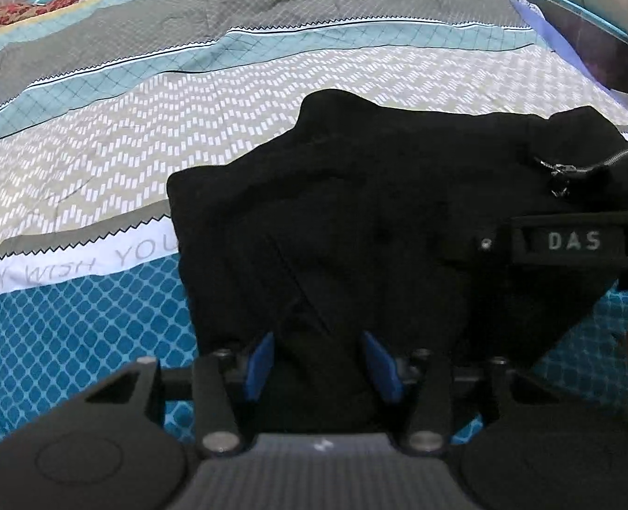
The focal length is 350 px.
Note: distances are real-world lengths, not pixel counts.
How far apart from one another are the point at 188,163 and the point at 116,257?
0.11 meters

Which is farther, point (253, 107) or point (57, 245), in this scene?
point (253, 107)

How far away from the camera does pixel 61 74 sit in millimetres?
384

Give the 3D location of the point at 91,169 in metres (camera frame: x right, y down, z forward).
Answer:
(-0.215, -0.082, 0.278)

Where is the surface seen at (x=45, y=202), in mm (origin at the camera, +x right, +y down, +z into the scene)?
(-250, -49, 249)

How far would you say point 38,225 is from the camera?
230 millimetres

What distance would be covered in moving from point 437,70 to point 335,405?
1.438 ft

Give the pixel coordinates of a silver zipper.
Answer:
[594,165]

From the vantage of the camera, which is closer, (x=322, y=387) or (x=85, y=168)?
(x=322, y=387)

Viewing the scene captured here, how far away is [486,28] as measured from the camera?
0.51 meters

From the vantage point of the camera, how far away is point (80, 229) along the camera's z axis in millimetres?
232

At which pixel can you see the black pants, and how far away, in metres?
(398, 217), 0.170 metres

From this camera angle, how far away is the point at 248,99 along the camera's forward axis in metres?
0.35

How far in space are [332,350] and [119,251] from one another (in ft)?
0.56

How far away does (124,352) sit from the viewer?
17.0 cm

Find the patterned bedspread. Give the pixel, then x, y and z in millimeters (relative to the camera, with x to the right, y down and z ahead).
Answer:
(82, 161), at (-236, -95, 286)

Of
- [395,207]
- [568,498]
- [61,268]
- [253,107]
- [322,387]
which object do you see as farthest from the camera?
[253,107]

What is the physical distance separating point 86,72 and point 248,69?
0.27m

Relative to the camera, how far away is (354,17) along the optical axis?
1.580ft

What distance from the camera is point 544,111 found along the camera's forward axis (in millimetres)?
345
